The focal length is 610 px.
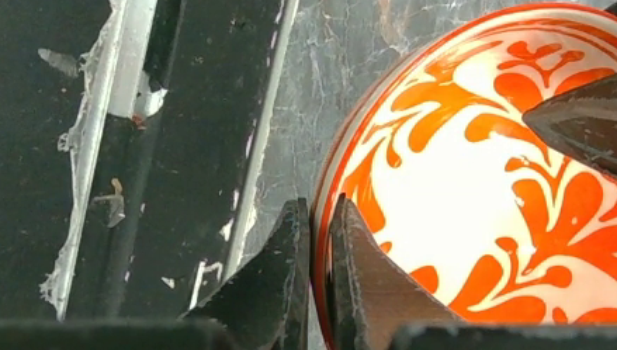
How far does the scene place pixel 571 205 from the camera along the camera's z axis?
188mm

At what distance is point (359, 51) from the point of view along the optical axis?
0.835 ft

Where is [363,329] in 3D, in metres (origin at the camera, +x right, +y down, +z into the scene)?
(0.007, 0.018, 0.073)

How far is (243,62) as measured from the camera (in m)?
0.22

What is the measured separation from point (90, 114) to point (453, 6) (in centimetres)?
17.6

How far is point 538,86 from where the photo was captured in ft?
0.56

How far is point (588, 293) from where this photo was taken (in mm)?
184

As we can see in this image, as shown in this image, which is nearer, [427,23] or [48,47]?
[48,47]

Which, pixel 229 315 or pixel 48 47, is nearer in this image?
pixel 229 315

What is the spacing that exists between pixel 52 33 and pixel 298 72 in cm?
9.4

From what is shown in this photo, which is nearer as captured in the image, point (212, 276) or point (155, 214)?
point (155, 214)

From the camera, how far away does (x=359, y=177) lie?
0.17 m

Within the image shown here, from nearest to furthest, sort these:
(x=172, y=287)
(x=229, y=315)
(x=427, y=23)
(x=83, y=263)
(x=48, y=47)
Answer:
(x=229, y=315), (x=48, y=47), (x=83, y=263), (x=172, y=287), (x=427, y=23)

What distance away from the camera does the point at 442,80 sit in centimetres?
16.6

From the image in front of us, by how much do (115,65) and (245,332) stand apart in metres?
0.14

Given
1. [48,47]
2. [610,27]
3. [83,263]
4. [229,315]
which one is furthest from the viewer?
[83,263]

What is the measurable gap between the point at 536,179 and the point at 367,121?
8.3 centimetres

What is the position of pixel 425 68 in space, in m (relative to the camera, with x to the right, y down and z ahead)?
(0.029, -0.026, 0.148)

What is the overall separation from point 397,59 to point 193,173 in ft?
0.35

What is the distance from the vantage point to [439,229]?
18.9 centimetres

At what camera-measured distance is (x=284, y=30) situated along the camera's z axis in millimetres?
229

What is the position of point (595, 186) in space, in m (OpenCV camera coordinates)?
(0.088, 0.003, 0.184)
